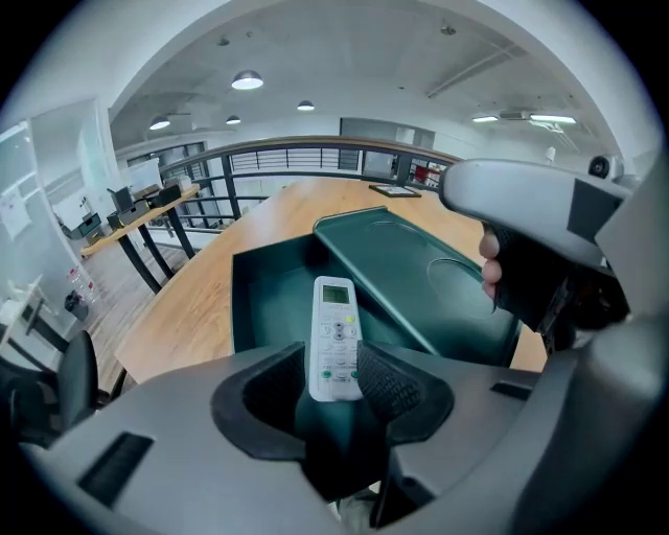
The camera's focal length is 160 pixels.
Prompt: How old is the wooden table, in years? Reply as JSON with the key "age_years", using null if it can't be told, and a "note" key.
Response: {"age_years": null, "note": "The photo doesn't show how old the table is."}

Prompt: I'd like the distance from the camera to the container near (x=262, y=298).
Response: 219 millimetres

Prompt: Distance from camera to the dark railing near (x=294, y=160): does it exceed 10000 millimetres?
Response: Nope

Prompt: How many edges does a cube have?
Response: A cube has 12 edges.

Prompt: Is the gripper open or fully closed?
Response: Partly open, around an object

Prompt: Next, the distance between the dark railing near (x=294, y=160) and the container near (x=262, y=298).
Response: 7694 millimetres

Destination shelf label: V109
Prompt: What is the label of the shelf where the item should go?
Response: The item should go to the shelf labelled V109.

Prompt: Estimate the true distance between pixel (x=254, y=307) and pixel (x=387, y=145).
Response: 1086 millimetres

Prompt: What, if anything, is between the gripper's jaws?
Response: The gripper is holding a white remote control with a small screen.

